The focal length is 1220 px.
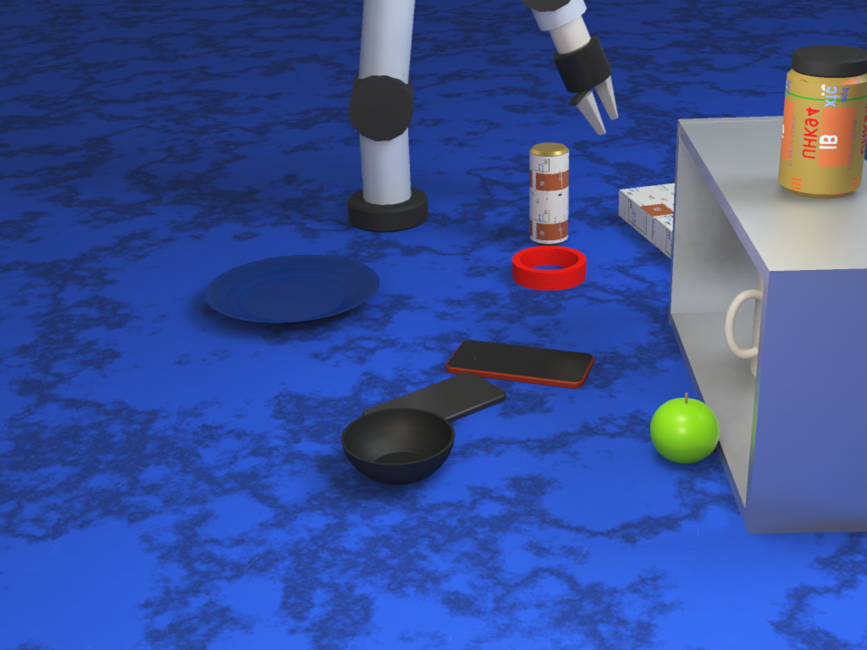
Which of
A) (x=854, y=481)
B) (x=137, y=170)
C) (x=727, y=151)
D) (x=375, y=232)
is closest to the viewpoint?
(x=854, y=481)

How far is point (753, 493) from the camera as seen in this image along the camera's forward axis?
1.029 m

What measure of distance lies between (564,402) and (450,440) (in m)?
0.174

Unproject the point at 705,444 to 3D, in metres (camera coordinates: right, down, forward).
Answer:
(0.251, 0.110, 1.124)

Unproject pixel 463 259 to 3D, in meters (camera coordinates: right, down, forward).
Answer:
(0.041, -0.089, 1.650)

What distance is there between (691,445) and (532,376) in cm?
23.7

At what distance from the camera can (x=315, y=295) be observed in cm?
154.4

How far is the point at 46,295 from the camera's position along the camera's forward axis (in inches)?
62.51

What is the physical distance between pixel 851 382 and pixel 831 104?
24.6 cm

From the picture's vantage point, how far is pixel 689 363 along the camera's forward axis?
131.4cm

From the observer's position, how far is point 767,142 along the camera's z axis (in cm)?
125.7

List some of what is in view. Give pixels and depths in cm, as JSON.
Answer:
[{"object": "can", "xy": [549, 193], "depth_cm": 164.7}, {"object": "plate", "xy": [292, 289], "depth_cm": 156.7}]

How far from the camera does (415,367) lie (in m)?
1.358

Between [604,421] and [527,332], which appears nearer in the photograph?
[604,421]

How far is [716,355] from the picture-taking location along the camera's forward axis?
4.352 feet

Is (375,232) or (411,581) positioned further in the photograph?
(375,232)

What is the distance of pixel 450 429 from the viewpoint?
1.152 m

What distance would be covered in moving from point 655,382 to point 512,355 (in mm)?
161
